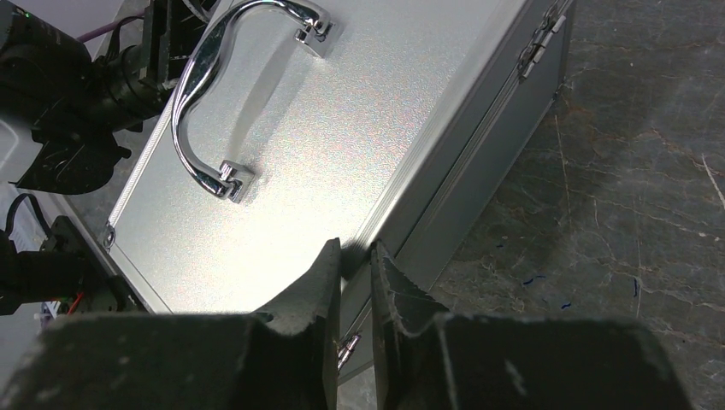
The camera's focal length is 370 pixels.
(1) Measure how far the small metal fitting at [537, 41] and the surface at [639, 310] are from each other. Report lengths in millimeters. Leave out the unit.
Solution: 188
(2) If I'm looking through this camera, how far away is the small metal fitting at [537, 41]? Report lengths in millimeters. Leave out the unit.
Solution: 158
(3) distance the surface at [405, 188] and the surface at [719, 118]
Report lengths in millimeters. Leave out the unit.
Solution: 234
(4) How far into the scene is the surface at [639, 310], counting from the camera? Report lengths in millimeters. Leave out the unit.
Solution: 235
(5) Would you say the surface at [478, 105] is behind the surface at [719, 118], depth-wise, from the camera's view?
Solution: no
